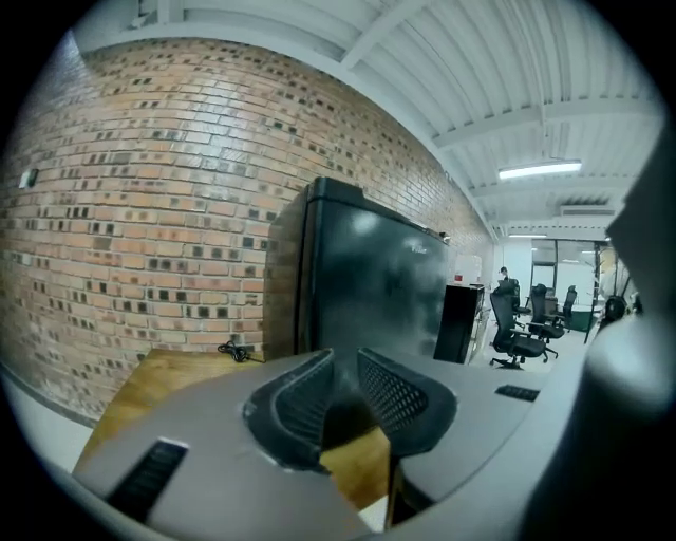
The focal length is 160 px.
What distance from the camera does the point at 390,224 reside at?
0.797 ft

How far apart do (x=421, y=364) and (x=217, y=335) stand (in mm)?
793

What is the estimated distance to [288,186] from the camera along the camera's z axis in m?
0.692

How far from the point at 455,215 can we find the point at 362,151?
172.5 centimetres

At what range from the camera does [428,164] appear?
1426mm

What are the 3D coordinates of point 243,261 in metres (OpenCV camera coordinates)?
(-0.415, -0.016, 0.610)

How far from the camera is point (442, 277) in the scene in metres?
0.381

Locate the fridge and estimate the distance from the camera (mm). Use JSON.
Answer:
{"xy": [370, 279], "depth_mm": 227}

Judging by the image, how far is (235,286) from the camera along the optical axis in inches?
23.41

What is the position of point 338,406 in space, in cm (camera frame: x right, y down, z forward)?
(-0.5, 20.6, 18.9)

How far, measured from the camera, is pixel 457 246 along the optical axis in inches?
76.83

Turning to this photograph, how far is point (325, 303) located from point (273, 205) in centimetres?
63.4

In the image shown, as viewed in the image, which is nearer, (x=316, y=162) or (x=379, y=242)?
(x=379, y=242)

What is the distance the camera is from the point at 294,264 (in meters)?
0.224

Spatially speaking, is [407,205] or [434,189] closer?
[407,205]

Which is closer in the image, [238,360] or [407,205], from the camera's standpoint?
[238,360]

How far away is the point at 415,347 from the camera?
1.061ft

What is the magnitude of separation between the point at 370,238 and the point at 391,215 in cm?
6.1
